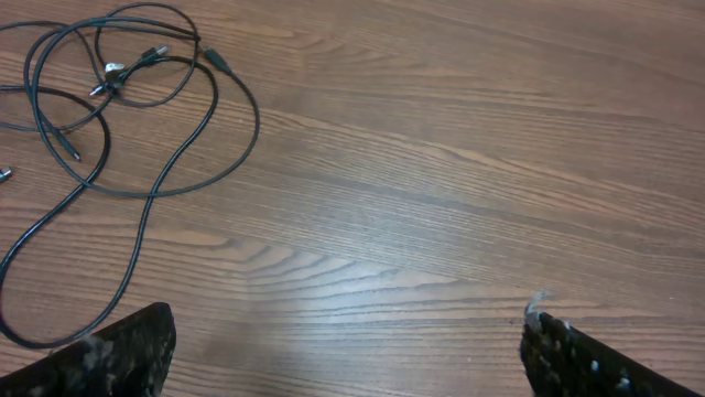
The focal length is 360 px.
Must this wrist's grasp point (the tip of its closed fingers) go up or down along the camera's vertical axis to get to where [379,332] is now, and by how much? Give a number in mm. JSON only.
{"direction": "down", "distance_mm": 103}

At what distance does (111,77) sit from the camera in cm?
40.5

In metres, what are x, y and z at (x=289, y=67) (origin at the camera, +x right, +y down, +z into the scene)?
(-0.082, -0.167, 0.453)

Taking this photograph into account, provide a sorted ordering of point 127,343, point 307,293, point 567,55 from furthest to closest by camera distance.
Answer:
point 567,55 → point 307,293 → point 127,343

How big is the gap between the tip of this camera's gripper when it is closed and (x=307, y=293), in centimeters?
28.6

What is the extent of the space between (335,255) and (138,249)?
19.9cm

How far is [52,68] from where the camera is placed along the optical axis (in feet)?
1.321

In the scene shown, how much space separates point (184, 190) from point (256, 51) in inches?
7.89

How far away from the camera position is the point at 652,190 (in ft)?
1.579

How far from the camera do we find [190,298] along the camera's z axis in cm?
35.1

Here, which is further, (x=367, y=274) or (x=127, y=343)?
(x=367, y=274)

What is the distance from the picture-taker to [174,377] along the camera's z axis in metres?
0.327

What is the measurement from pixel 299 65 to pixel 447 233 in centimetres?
27.9

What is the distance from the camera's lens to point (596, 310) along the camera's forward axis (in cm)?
41.4

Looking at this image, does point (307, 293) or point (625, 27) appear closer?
point (307, 293)

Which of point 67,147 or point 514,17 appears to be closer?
point 67,147

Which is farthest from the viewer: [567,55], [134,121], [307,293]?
[567,55]

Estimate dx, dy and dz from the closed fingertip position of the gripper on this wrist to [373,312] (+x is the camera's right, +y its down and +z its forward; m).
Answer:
(0.022, 0.085, 0.279)

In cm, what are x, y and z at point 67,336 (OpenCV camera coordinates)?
(-26.2, 12.6, 32.4)

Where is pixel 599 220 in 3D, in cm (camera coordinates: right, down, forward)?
(31.4, 2.6, 45.3)

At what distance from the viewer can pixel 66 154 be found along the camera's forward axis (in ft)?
1.234

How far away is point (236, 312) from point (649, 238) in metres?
0.511

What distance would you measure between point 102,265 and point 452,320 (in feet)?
1.180

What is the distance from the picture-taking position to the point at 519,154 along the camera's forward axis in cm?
46.5

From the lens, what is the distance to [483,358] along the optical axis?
1.234 ft

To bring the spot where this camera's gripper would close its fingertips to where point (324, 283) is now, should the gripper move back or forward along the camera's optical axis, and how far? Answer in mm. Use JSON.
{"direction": "forward", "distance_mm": 280}

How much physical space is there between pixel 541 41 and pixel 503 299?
395 millimetres
